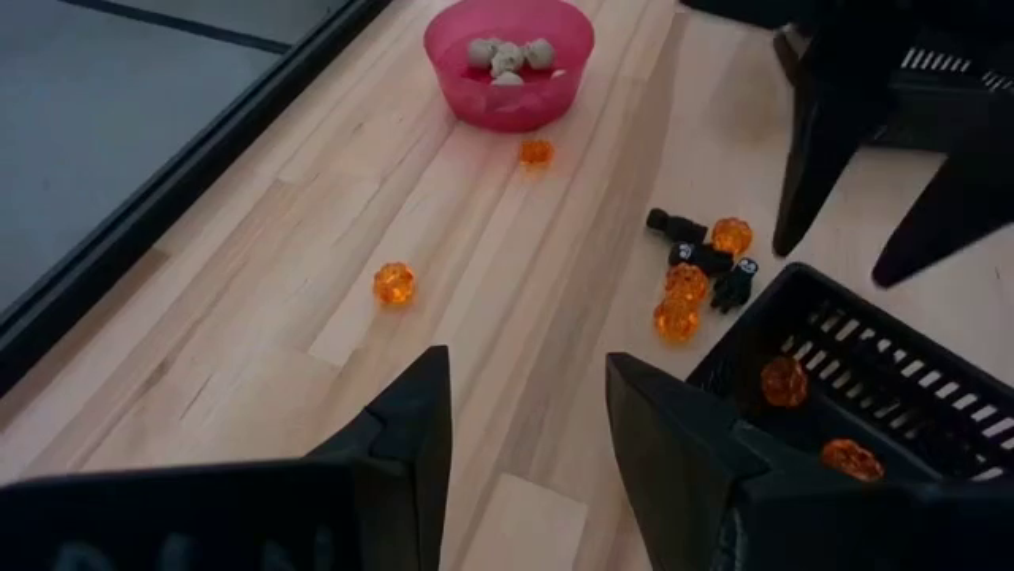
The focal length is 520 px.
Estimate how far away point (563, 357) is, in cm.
26.6
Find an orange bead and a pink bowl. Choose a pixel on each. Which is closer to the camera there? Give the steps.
Orange bead: at (396, 278), depth ≈ 28.3 cm
Pink bowl: at (512, 110), depth ≈ 34.5 cm
Compare the depths: 28.3 < 34.5
Closer: orange bead
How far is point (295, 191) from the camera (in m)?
0.337
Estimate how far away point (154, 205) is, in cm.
30.9
